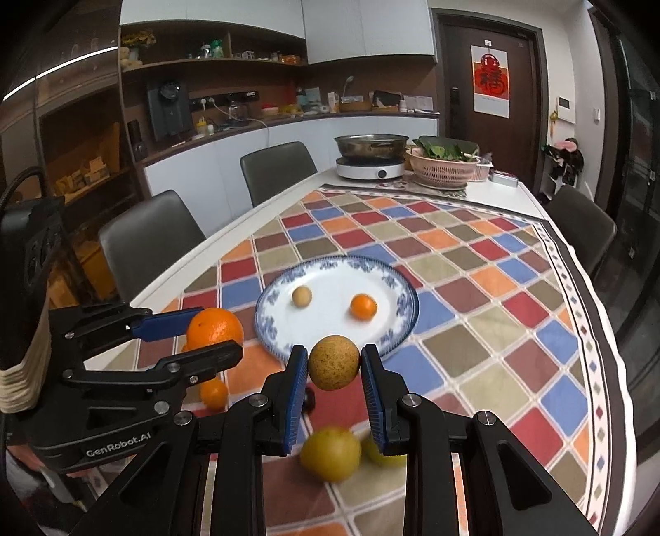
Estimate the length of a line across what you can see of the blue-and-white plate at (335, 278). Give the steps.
Real size: about 21.7 cm
Edges: (255, 313), (418, 301)
Apparent size = sqrt((418 - 255)^2 + (313 - 301)^2) = 163 px
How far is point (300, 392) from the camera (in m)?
0.096
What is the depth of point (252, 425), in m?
0.066
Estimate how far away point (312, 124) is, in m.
1.580
